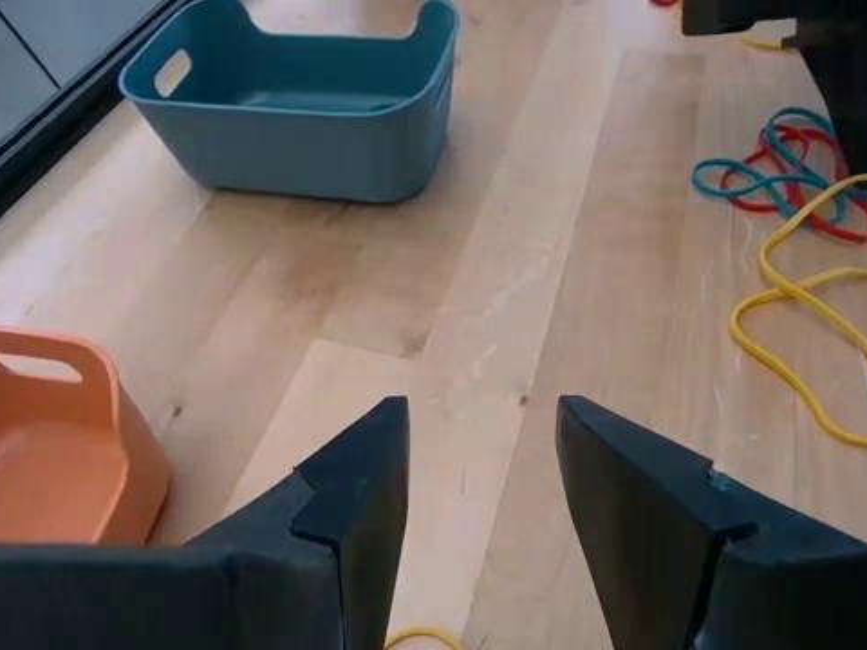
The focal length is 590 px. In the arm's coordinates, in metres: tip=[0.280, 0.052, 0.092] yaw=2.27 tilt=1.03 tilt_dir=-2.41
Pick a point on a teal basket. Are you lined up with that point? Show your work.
Teal basket: pixel (306, 116)
Spot straight below the gripper: (483, 586)
Offset right in the picture ≈ -0.064 m
Offset up in the picture ≈ 0.171 m
Picture right, in the arm's axes = (cos(yaw), sin(yaw)) = (cos(2.27), sin(2.27)) = (-0.644, 0.765)
Picture up, in the arm's axes = (-sin(yaw), cos(yaw)) = (-0.765, -0.644)
Move = offset right × picture right + offset up × picture up = -0.064 × (-0.644, 0.765) + 0.171 × (-0.765, -0.644) = (-0.090, -0.159) m
New position = tip + move = (0.280, 0.052) + (-0.090, -0.159) = (0.190, -0.107) m
Length of the move = √((-0.090)² + (-0.159)²) = 0.183 m
Lined up (within 0.02 m)? 0.183 ≥ 0.02, so no
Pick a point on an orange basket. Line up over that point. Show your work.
Orange basket: pixel (4, 452)
Spot straight below the gripper: (483, 586)
Offset right in the picture ≈ -0.183 m
Offset up in the picture ≈ 0.052 m
Picture right, in the arm's axes = (cos(yaw), sin(yaw)) = (cos(2.27), sin(2.27)) = (-0.644, 0.765)
Picture up, in the arm's axes = (-sin(yaw), cos(yaw)) = (-0.765, -0.644)
Move = offset right × picture right + offset up × picture up = -0.183 × (-0.644, 0.765) + 0.052 × (-0.765, -0.644) = (0.078, -0.173) m
New position = tip + move = (0.280, 0.052) + (0.078, -0.173) = (0.358, -0.121) m
Length of the move = √(0.078² + (-0.173)²) = 0.190 m
Lined up before moving (within 0.02 m)? 0.190 ≥ 0.02, so no
